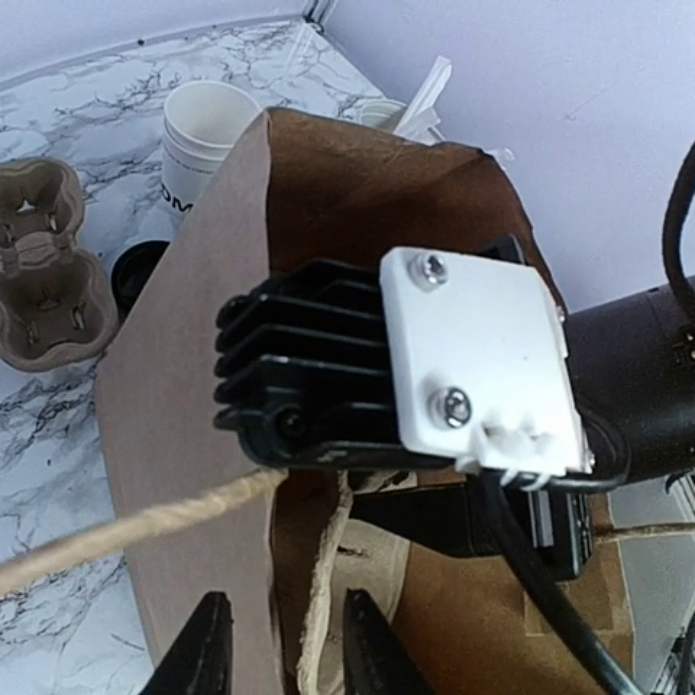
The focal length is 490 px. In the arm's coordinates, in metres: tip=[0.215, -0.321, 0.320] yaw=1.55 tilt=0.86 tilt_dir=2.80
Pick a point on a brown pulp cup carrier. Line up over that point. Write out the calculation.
Brown pulp cup carrier: pixel (52, 317)
Where the gripper would land: (157, 555)
Offset right in the image ≈ -0.106 m
Offset up in the image ≈ 0.195 m
Image right, in the arm's axes = (cos(yaw), sin(yaw)) = (cos(1.55), sin(1.55)) = (0.021, 1.000)
Image up, in the arm's axes = (-sin(yaw), cos(yaw)) = (-1.000, 0.021)
Move = offset right * image right + offset up * image up = -0.106 * (0.021, 1.000) + 0.195 * (-1.000, 0.021) = (-0.197, -0.102) m
New position = tip + move = (0.215, -0.321) + (-0.197, -0.102) = (0.018, -0.423) m
Distance to move = sqrt((-0.197)^2 + (-0.102)^2) = 0.222 m
Already lined up (within 0.02 m)? 0.222 >= 0.02, so no
